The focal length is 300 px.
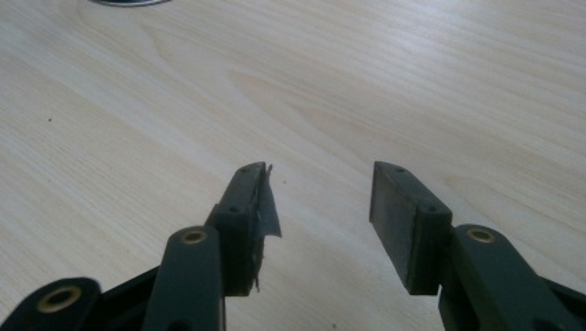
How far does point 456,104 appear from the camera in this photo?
175 millimetres

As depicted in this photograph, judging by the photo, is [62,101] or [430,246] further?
[62,101]

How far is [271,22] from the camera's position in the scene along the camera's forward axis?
0.209m

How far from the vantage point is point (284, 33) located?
0.204 m

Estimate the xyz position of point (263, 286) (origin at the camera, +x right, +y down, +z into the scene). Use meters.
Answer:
(-0.014, 0.057, 0.141)

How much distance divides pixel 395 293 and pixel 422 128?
0.089 metres

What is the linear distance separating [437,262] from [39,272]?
181 mm

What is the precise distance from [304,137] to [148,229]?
3.81 inches

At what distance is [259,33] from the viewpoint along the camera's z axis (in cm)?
20.6

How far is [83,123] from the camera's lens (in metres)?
0.184

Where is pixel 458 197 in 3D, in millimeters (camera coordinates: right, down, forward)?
(85, 17, 153)

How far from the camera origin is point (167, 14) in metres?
0.219

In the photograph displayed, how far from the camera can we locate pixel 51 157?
0.175 m

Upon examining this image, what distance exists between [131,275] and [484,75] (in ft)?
0.741

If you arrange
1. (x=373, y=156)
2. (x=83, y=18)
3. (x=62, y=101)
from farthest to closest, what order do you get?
1. (x=83, y=18)
2. (x=62, y=101)
3. (x=373, y=156)

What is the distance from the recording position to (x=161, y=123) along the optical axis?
7.11 inches

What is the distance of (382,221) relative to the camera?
0.319ft

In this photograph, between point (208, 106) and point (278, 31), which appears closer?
point (208, 106)

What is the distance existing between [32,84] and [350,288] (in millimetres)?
236

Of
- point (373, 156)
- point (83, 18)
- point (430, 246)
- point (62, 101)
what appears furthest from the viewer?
point (83, 18)

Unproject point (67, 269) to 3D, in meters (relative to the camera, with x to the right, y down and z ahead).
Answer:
(-0.112, 0.052, 0.149)

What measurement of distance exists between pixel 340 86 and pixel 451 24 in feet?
0.296

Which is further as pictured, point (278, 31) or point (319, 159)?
point (278, 31)
